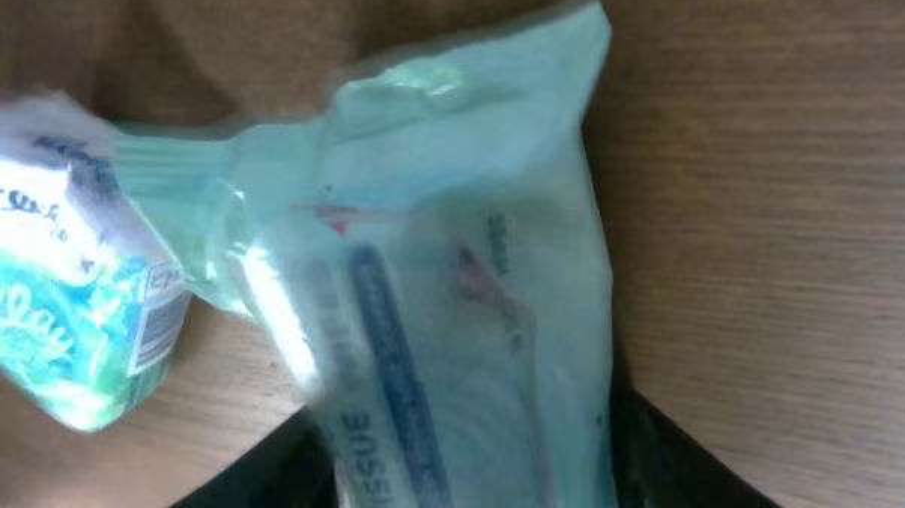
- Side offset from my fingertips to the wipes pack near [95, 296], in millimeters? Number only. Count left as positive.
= +85
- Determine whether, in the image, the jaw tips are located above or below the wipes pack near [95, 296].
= below
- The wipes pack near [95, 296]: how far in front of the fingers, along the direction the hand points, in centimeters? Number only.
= 2.0
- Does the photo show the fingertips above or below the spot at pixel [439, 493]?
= above
